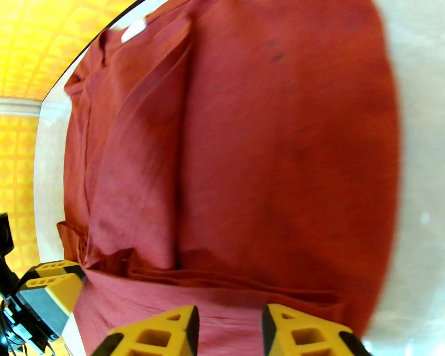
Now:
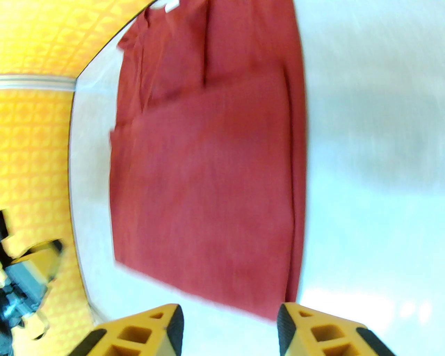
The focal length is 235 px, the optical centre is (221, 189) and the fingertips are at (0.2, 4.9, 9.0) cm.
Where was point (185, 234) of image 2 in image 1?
out of view
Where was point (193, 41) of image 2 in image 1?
[154, 131]
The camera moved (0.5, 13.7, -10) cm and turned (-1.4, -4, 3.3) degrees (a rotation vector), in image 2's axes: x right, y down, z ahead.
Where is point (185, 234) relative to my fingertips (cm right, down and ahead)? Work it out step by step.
Match in image 1: out of view, so can't triangulate
Estimated depth ≈ 24.5 cm
Right of the camera = (x − centre x) × depth ÷ focal length = (185 − 221) × 24.5 ÷ 235 = -3.8 cm
Down from the camera = (y − centre y) × depth ÷ focal length = (234 − 189) × 24.5 ÷ 235 = 4.7 cm
From the fingertips = (right, down, depth) − fingertips = (-3.8, 4.7, 24.5) − (0.2, 4.9, 9.0) = (-4.0, -0.2, 15.5) cm
Between the fingers? no
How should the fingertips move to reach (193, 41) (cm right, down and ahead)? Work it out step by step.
Match in image 1: (154, 131)
Lens distortion: too large to triangulate
Estimated depth ≈ 21.0 cm
Right of the camera ≈ -3.1 cm
Down from the camera ≈ -15.9 cm
From the fingertips = (right, down, depth) − fingertips = (-3.1, -15.9, 21.0) − (0.2, 4.9, 9.0) = (-3.3, -20.8, 12.0) cm
Between the fingers? no
